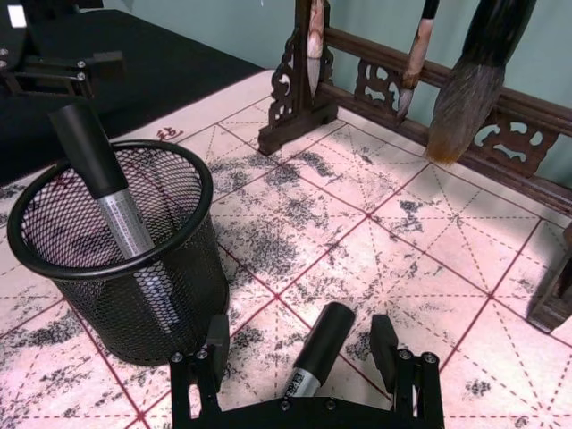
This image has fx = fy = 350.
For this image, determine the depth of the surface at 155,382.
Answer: 19.6 cm.
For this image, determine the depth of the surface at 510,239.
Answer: 26.6 cm.
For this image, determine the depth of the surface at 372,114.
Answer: 28.6 cm.
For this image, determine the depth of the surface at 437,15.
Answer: 31.4 cm.
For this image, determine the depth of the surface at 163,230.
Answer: 24.1 cm.
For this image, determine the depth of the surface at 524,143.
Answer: 21.6 cm.
